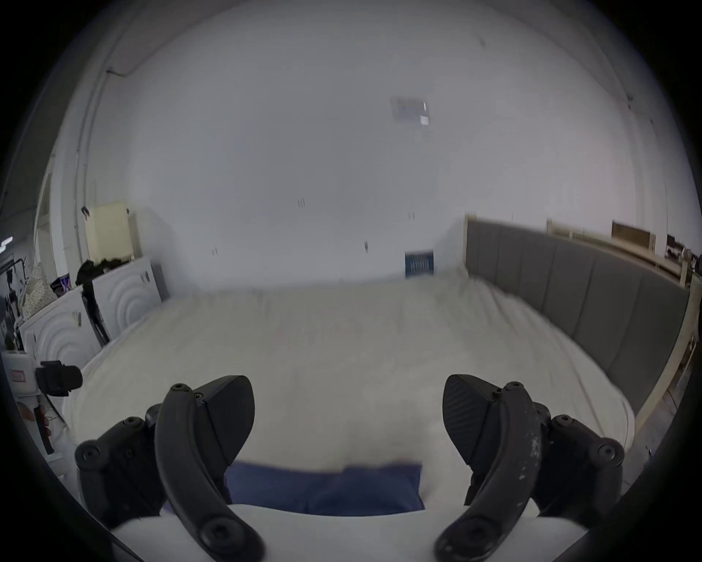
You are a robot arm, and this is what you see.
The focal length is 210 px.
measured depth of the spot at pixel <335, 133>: 951 mm
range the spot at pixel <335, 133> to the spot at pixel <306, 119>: 192 mm
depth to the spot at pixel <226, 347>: 609 mm
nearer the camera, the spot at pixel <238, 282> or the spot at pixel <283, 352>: the spot at pixel <283, 352>
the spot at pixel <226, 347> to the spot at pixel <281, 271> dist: 665 mm
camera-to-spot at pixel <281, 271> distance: 1208 mm
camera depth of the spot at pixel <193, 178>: 1004 mm
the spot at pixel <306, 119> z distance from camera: 916 mm
